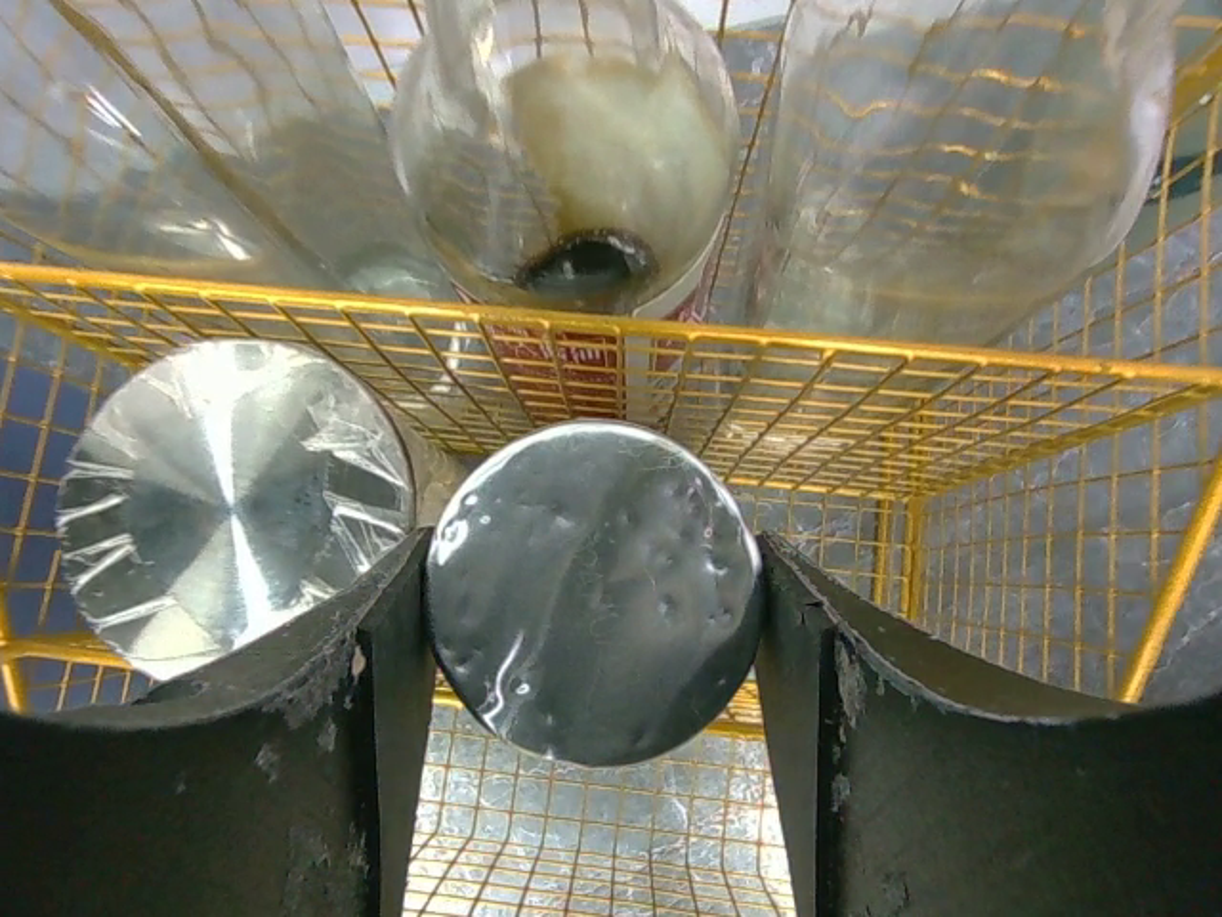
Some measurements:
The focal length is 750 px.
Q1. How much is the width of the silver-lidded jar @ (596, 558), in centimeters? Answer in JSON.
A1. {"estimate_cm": 5}

